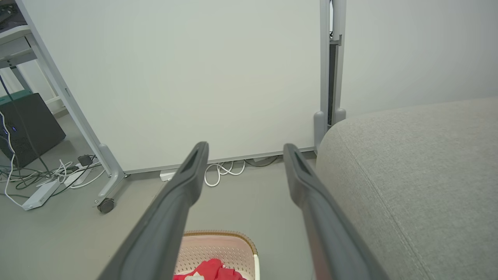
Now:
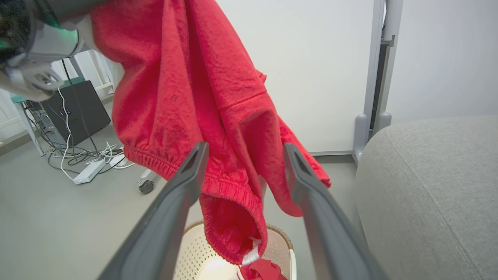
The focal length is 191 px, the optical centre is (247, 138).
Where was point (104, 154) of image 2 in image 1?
[58, 173]
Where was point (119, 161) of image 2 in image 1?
[75, 180]
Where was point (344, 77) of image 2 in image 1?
[299, 77]
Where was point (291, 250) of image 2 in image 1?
[255, 255]
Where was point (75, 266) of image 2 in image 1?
out of view
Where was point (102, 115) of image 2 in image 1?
[55, 131]
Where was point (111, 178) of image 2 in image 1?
[66, 199]
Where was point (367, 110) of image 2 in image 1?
[324, 107]
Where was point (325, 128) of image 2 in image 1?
[287, 127]
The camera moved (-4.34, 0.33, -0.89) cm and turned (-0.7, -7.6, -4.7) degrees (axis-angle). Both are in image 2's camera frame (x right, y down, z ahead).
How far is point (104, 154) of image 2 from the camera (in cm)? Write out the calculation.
Same point in image 1: (58, 173)
Lens distortion: too large to triangulate
Depth ≈ 128.1 cm
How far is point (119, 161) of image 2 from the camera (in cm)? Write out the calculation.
Same point in image 1: (75, 180)
Lens distortion: too large to triangulate
Depth ≈ 117.4 cm
